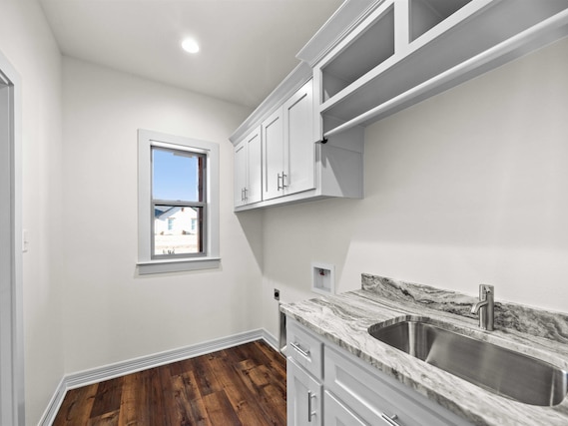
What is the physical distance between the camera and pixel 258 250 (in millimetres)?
3123

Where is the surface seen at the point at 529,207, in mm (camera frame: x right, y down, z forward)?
(981, -24, 1002)

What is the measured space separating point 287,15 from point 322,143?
0.94 meters

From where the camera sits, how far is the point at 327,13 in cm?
171

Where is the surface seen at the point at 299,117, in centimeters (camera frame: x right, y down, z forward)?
(11, -64, 174)

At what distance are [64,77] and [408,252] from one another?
118 inches

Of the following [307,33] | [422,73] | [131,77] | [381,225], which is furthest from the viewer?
[131,77]

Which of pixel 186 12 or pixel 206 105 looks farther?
pixel 206 105

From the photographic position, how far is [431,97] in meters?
1.35

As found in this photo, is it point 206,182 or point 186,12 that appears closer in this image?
point 186,12

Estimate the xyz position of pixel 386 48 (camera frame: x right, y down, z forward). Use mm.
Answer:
(539, -859, 1342)

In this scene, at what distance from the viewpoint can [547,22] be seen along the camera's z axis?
680 mm

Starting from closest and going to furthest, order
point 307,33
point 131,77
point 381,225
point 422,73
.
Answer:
point 422,73 → point 381,225 → point 307,33 → point 131,77

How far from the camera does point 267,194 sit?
2201mm

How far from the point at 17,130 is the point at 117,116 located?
1.20 meters

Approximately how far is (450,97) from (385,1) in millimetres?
542

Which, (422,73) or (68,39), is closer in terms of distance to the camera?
(422,73)

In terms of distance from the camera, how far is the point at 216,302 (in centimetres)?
285

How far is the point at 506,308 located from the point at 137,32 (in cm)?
279

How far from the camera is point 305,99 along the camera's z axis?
168cm

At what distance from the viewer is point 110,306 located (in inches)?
94.2

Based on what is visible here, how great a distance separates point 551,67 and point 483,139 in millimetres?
314

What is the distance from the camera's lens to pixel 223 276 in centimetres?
290
